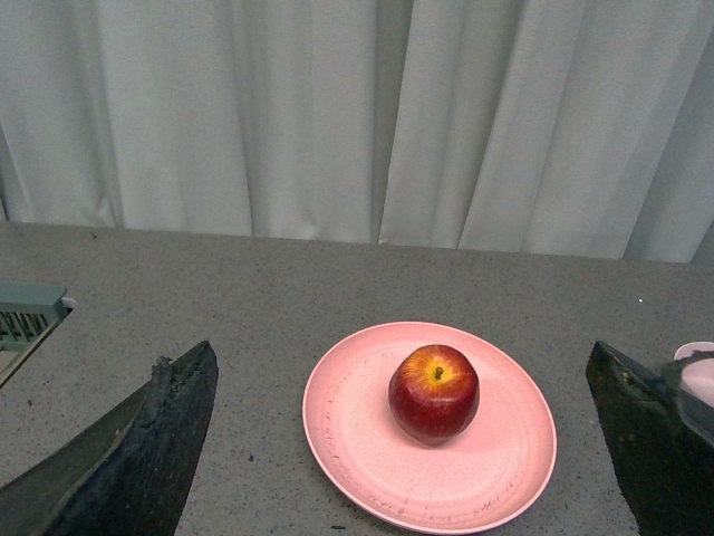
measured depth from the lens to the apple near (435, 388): 14.6 in
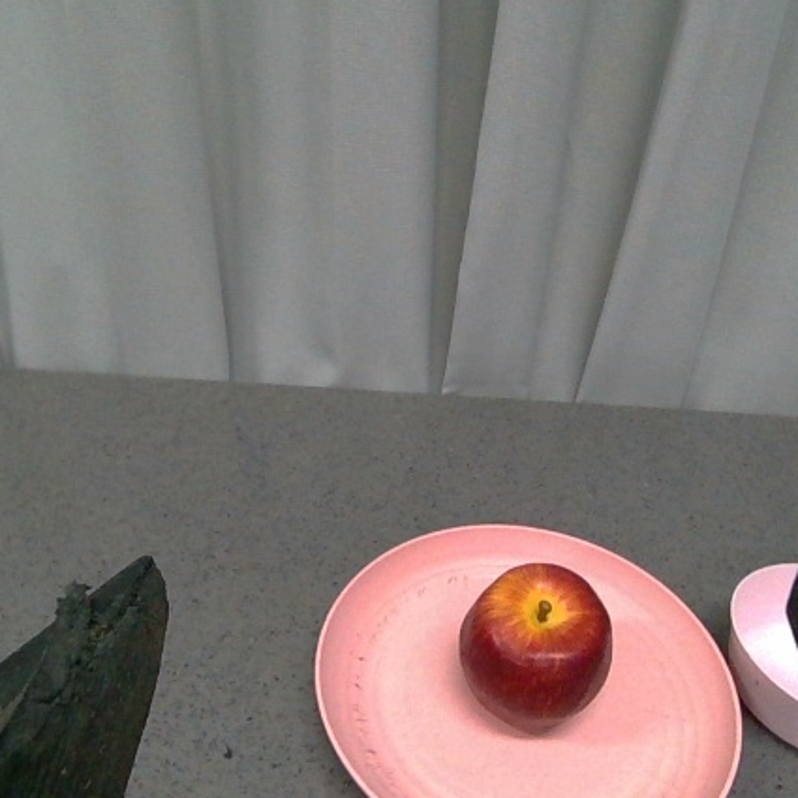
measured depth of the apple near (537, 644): 14.5 in
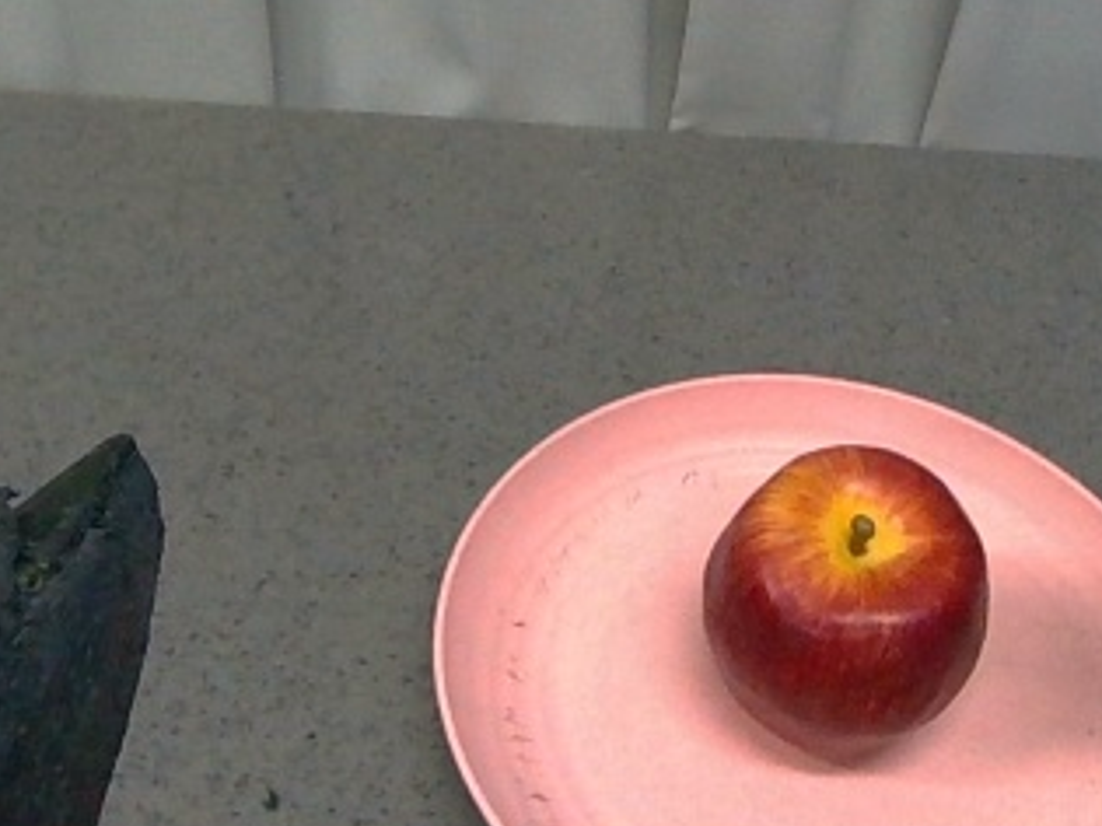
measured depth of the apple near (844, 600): 14.4 in
